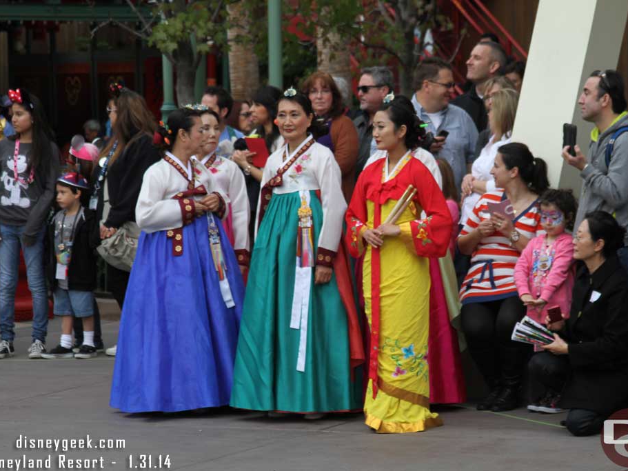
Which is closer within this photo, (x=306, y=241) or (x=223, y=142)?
(x=306, y=241)

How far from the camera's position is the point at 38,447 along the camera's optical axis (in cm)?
1261

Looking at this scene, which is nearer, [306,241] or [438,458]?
[438,458]

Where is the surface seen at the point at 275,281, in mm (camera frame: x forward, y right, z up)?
(13905, -235, -278)

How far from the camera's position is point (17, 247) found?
18412 mm

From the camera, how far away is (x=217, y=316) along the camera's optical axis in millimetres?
14331

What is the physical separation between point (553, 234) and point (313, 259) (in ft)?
4.80

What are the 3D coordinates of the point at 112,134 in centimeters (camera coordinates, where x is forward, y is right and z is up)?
(1858, -165, 82)

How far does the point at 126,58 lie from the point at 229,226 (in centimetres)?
3560

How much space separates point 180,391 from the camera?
14028mm

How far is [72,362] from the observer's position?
59.2 feet

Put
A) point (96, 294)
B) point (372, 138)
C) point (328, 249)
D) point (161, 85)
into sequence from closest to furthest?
point (328, 249) < point (372, 138) < point (96, 294) < point (161, 85)

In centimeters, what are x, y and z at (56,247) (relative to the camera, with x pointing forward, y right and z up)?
(1812, -204, -10)

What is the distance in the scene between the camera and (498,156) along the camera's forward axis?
1421cm

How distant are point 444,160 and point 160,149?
2015 millimetres

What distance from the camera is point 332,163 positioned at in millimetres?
14011

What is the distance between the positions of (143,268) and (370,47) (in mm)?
17188

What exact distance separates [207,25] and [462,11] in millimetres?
6477

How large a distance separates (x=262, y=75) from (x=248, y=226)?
25.6 meters

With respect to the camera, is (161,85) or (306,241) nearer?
(306,241)

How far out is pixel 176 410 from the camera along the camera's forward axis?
14.0m

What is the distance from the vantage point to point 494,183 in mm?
14640

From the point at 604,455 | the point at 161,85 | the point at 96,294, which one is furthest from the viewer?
the point at 161,85
